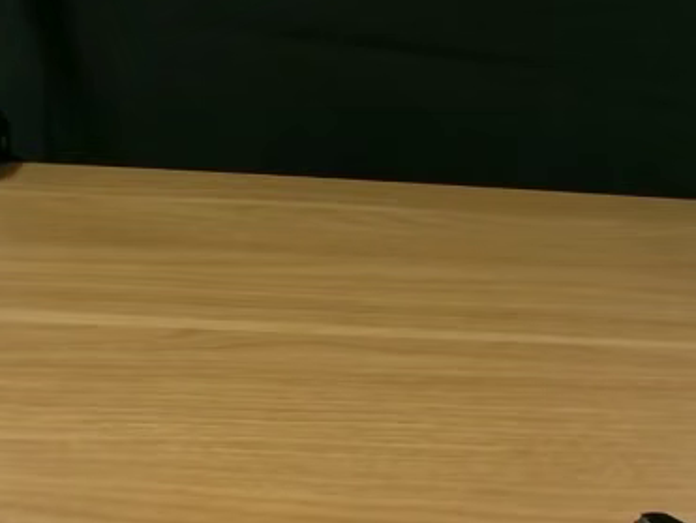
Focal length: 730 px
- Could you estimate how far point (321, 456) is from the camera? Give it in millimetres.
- In camera coordinates, point (321, 456) has a depth of 330 millimeters.
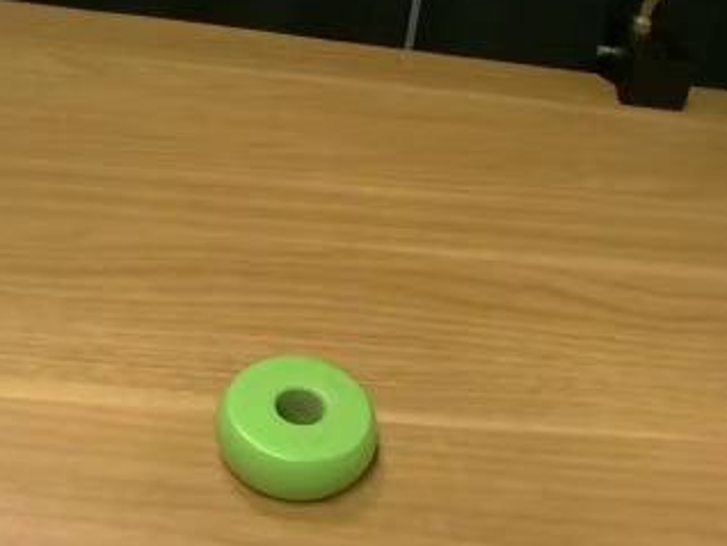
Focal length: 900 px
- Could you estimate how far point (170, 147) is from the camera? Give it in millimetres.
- In camera coordinates, point (170, 147) has a depth of 452 millimeters.
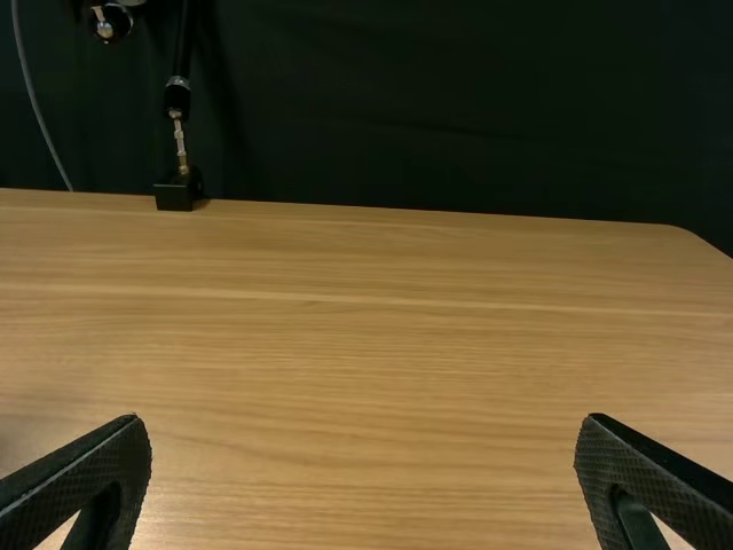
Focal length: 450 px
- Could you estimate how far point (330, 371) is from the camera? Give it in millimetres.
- In camera coordinates, point (330, 371) has a depth of 335 millimeters.
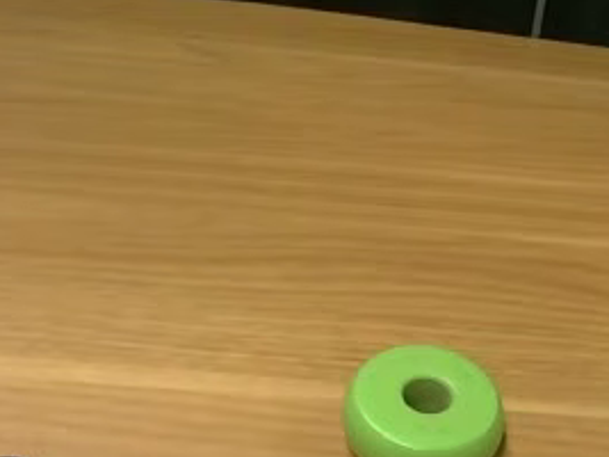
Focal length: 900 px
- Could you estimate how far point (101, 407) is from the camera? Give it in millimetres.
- In camera coordinates, point (101, 407) has a depth of 307 millimeters.
